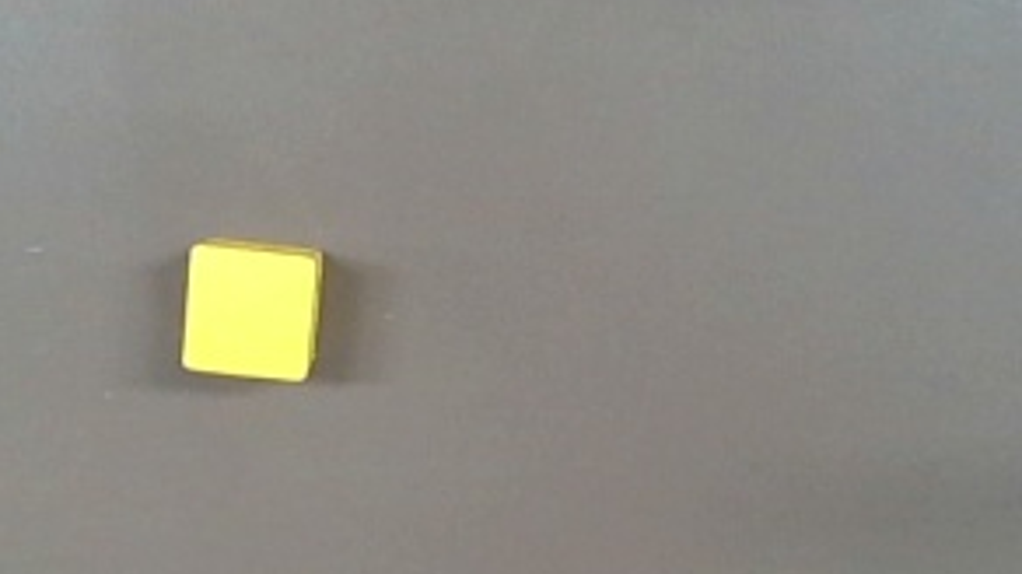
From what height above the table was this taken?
22.8 inches.
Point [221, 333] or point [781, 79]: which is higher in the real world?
Point [221, 333].
